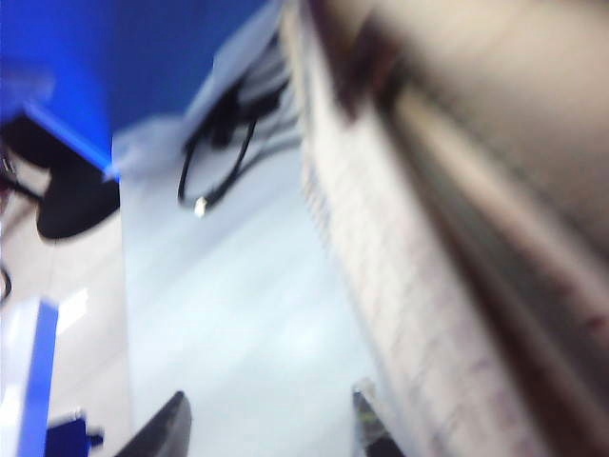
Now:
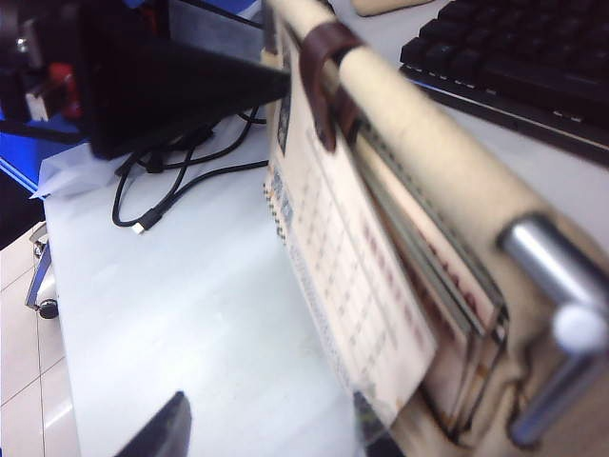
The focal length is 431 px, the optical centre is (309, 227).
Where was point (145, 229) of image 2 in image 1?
[206, 213]
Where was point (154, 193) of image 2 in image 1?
[217, 171]
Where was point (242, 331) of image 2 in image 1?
[298, 333]
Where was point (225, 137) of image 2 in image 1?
[291, 106]
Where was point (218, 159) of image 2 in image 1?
[281, 132]
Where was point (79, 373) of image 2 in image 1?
[138, 362]
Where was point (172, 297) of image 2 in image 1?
[229, 287]
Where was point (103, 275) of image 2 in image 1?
[165, 258]
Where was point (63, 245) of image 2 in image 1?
[133, 225]
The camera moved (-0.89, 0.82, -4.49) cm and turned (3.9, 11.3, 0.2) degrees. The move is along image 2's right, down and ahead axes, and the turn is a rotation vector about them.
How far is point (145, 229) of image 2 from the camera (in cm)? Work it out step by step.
Match in image 1: (206, 213)
Lens distortion: small
With the camera's turn undone = (206, 213) rotated by (-3.9, -11.3, -0.2) degrees = (110, 243)
Shift in x = 110 − 145 = -35 px
Pixels from centre = 110 − 309 = -199 px
Depth = (focal length × move right − pixels from centre × move ahead) ÷ shift = (431 × (-0.89) − (-199) × (-4.49)) ÷ (-35) = (-383.59 − 893.51) ÷ (-35) = -1277.1 ÷ (-35) = 36.5 cm
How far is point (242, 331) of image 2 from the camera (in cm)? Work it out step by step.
Match in image 1: (298, 333)
Lens distortion: small
With the camera's turn undone = (298, 333) rotated by (-3.9, -11.3, -0.2) degrees = (211, 368)
Shift in y = 368 − 331 = 37 px
Pixels from centre = 368 − 227 = 141 px
Depth = (focal length × move down − pixels from centre × move ahead) ÷ shift = (431 × 0.82 − 141 × (-4.49)) ÷ 37 = (353.42 − (-633.09)) ÷ 37 = 986.51 ÷ 37 = 26.7 cm
